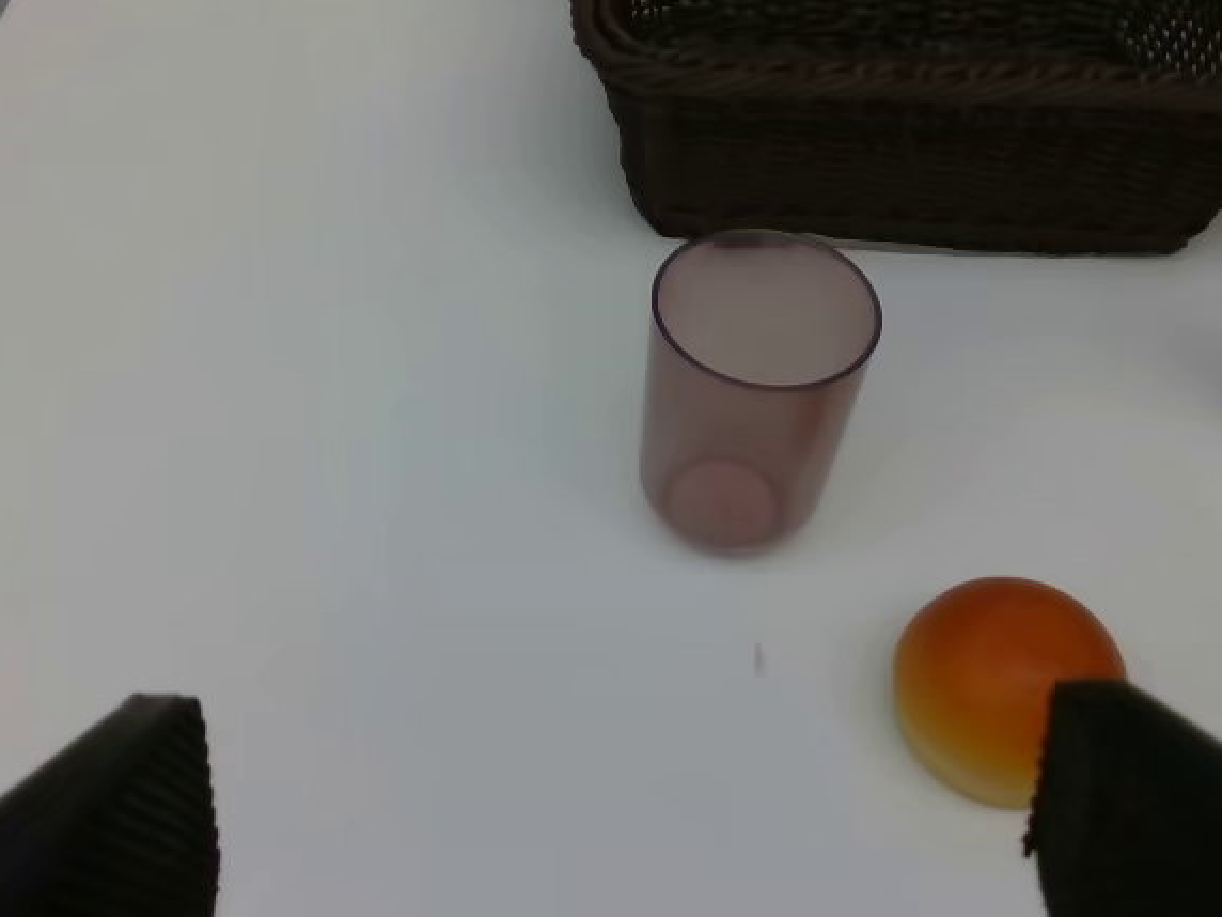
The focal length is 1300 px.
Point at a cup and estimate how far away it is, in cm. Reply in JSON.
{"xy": [759, 390], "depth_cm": 37.8}
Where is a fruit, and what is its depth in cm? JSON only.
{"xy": [1005, 685], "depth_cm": 38.2}
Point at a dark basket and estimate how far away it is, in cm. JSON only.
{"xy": [919, 84], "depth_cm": 46.3}
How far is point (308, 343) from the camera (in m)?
0.52
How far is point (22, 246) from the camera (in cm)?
54.2
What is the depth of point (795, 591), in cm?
45.1
